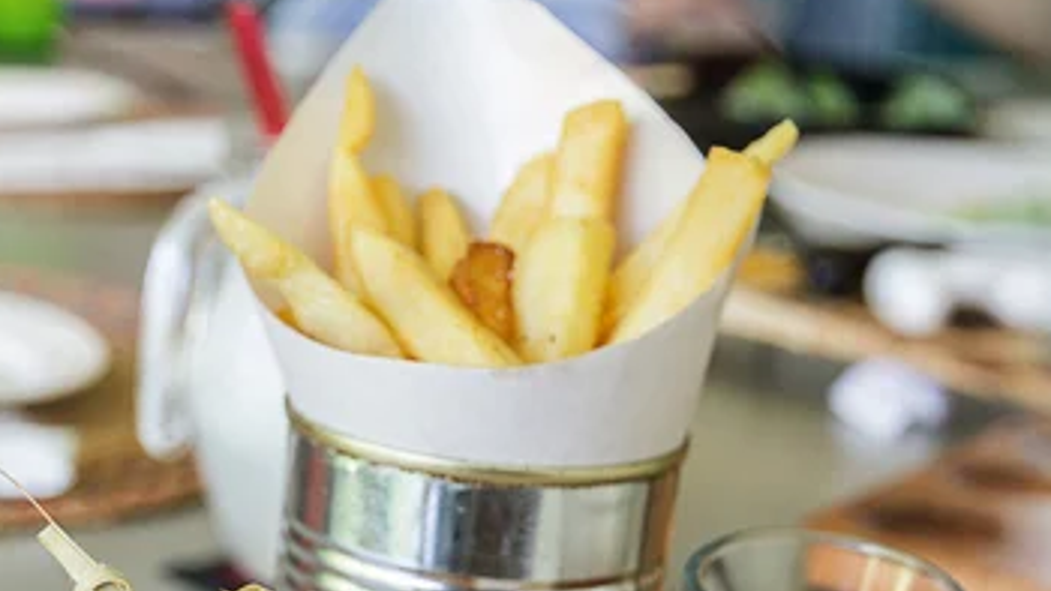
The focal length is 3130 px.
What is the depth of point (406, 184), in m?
0.635
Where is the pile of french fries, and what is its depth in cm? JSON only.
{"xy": [517, 256], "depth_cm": 60.0}
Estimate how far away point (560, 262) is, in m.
0.579
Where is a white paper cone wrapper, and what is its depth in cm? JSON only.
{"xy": [469, 145], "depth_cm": 63.6}
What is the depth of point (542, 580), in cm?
57.9
